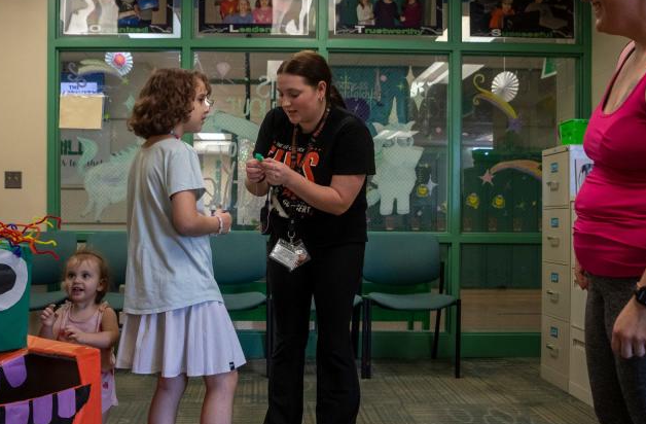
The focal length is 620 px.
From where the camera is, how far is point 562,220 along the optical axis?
134 inches

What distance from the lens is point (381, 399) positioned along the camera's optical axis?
3.13 meters

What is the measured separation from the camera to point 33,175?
3.97m

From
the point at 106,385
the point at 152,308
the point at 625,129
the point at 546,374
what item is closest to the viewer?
the point at 625,129

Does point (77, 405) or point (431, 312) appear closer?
point (77, 405)

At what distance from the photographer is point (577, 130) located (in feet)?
11.4

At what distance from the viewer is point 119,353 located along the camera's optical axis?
1711mm

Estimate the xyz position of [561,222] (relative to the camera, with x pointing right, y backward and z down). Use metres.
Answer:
(1.27, -3.42, 0.06)

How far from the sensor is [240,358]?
1760mm

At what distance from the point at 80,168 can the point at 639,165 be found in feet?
11.9

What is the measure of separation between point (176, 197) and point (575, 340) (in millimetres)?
2460

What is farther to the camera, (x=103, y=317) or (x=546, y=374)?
(x=546, y=374)

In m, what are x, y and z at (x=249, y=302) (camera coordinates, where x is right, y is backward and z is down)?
(-0.43, -3.54, 0.52)

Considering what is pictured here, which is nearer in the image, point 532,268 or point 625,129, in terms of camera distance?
point 625,129

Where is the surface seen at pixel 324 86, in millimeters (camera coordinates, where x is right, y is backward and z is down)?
(3, -2112, -421)

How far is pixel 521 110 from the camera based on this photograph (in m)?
4.35

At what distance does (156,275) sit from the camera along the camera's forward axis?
165 centimetres

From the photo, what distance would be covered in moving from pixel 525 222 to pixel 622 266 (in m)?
3.29

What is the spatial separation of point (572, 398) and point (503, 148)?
1.78m

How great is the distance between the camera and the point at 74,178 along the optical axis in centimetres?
403

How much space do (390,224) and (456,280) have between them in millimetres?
579

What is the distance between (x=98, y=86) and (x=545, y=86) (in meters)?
3.02

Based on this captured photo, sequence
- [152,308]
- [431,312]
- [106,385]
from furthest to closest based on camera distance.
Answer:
[431,312] > [106,385] > [152,308]
